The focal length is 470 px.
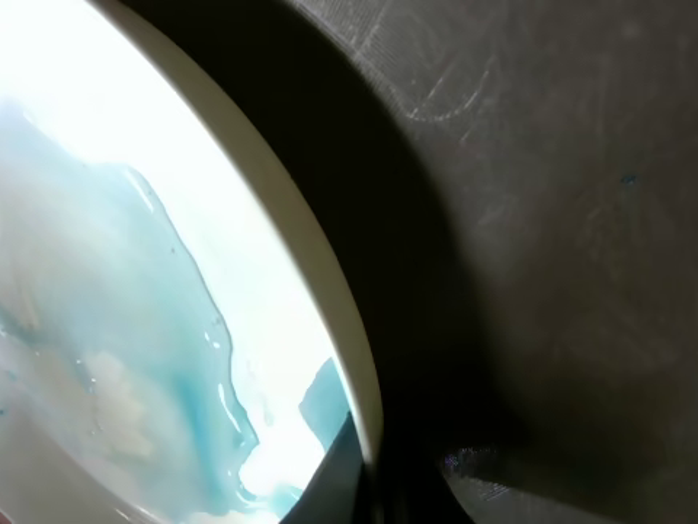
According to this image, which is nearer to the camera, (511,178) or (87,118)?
(511,178)

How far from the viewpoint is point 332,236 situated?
8.6 cm

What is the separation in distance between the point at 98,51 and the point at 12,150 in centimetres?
5.6

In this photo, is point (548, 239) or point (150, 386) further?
point (150, 386)

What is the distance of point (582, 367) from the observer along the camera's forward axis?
2.72 inches

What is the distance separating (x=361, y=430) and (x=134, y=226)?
7.9 cm

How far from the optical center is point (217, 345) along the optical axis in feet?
0.393

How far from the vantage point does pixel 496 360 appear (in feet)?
0.252

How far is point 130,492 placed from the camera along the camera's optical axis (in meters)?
0.173

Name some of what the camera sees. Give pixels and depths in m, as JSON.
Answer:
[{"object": "plate", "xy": [64, 262], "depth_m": 0.146}]

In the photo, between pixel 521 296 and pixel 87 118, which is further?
pixel 87 118

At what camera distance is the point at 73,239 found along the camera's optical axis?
5.43 inches

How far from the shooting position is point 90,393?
0.554 feet

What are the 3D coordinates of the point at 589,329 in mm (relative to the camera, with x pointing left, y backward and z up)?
(-35, -66, -10)

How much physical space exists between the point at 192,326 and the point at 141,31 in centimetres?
6.9

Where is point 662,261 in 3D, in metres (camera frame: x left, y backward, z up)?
(-0.040, -0.058, 0.000)

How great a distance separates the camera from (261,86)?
0.082 metres

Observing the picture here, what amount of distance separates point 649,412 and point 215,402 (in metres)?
0.103
